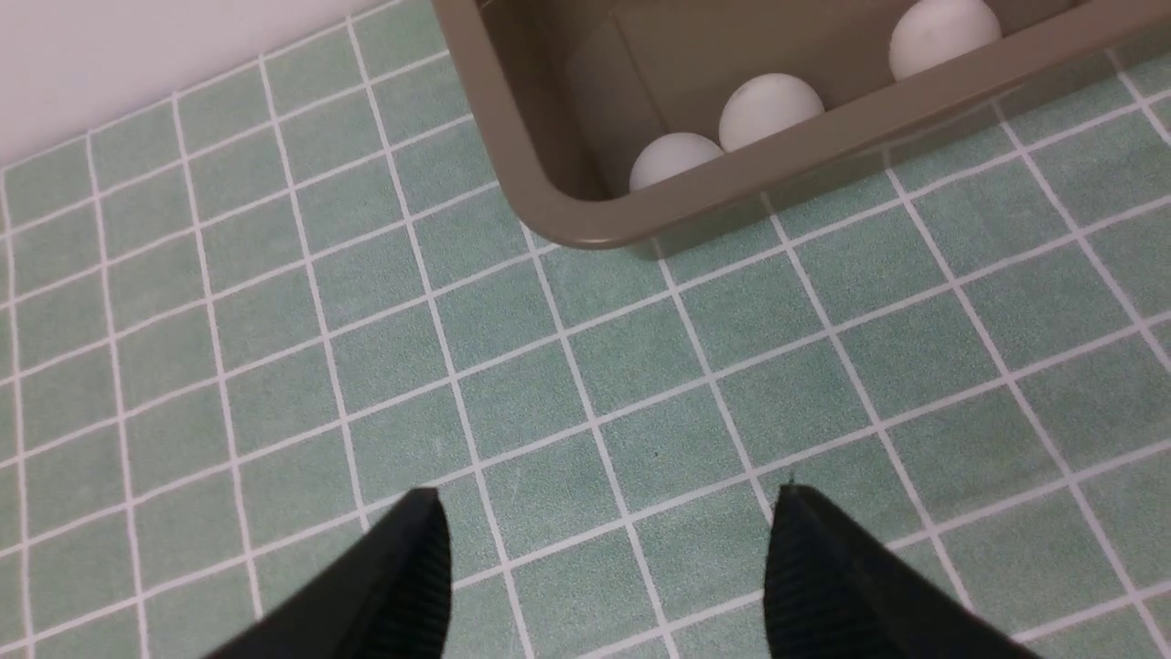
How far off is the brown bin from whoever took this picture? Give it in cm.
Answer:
around 36.0 cm
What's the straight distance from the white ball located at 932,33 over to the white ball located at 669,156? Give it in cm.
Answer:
around 11.0 cm
